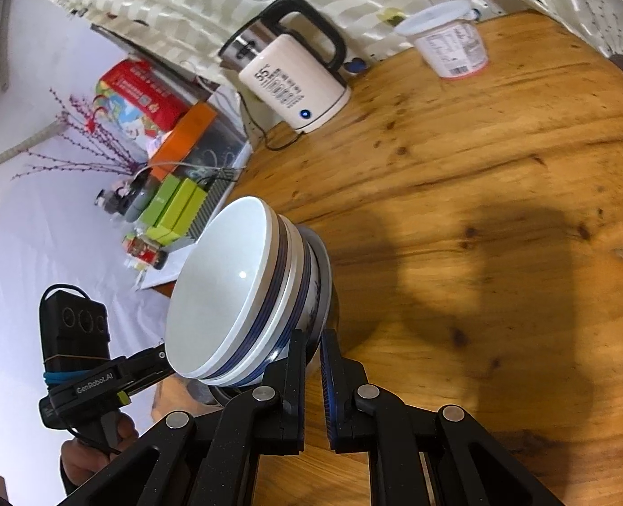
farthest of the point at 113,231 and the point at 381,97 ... the point at 113,231
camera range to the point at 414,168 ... 25.3 cm
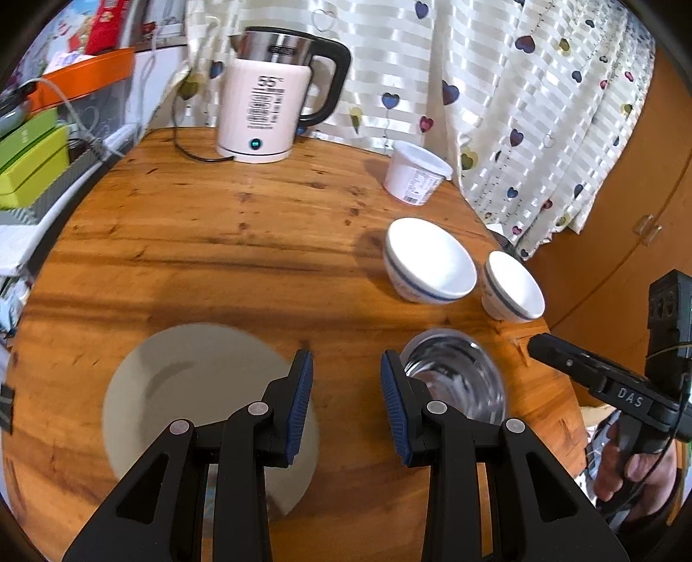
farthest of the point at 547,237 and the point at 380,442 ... the point at 547,237
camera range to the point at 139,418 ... 13.1 cm
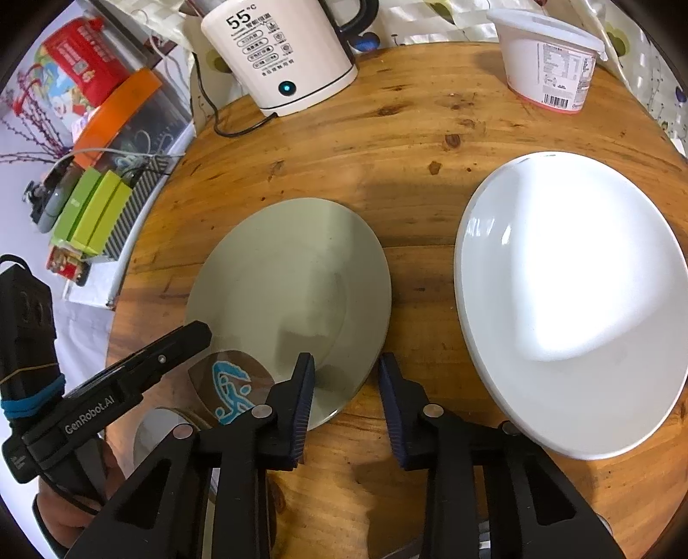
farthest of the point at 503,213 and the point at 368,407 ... the point at 368,407
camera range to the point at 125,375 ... 8.7 cm
